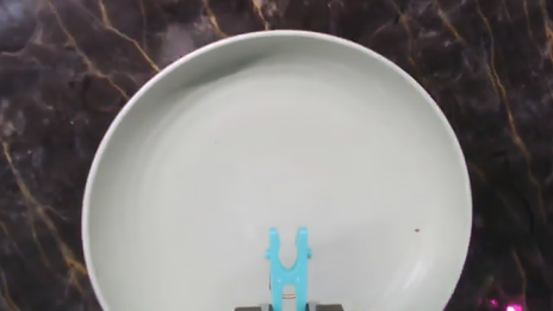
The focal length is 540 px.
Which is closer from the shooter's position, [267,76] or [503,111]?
[267,76]

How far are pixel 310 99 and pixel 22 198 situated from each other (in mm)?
158

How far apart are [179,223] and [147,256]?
2.4cm

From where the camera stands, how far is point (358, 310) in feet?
1.02

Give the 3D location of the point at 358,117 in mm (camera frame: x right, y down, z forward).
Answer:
(44, -21, 290)

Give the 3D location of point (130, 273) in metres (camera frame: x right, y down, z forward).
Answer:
(-0.076, 0.062, 0.285)

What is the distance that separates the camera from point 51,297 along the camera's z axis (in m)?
0.29

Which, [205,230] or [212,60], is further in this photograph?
[205,230]

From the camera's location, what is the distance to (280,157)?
29.3cm

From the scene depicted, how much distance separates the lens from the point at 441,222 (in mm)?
297

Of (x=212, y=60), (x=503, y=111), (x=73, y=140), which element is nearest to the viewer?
(x=212, y=60)

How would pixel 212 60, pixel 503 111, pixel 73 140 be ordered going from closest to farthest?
1. pixel 212 60
2. pixel 73 140
3. pixel 503 111

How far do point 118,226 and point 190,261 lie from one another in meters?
0.04

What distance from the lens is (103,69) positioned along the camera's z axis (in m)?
0.28

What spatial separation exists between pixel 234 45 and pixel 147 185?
0.09 metres

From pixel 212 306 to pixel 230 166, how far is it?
0.262ft

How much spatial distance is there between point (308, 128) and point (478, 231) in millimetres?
124

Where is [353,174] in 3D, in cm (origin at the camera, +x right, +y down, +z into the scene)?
(4.3, 1.1, 29.9)

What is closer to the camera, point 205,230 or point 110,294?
point 110,294

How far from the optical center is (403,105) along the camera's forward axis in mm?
279

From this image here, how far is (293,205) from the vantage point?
0.30 metres

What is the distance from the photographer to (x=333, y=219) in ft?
0.99

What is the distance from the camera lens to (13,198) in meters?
0.28
